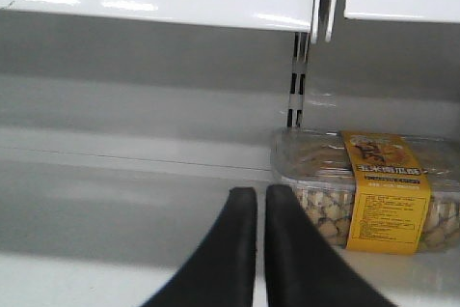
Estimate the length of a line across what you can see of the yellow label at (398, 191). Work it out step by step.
Physical size ≈ 7.1 cm
Opposite edges: (355, 193), (430, 190)
Apparent size = √((430 − 355)² + (193 − 190)²) = 75 px
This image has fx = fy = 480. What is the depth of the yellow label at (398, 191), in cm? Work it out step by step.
Distance = focal length × physical size ÷ apparent size = 480 × 7.1 ÷ 75 = 45.4 cm
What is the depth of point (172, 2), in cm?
24.6
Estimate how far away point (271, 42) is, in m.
0.60
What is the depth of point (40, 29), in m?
0.63
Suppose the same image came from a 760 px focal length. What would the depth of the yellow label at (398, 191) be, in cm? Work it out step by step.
Distance = focal length × physical size ÷ apparent size = 760 × 7.1 ÷ 75 = 71.9 cm
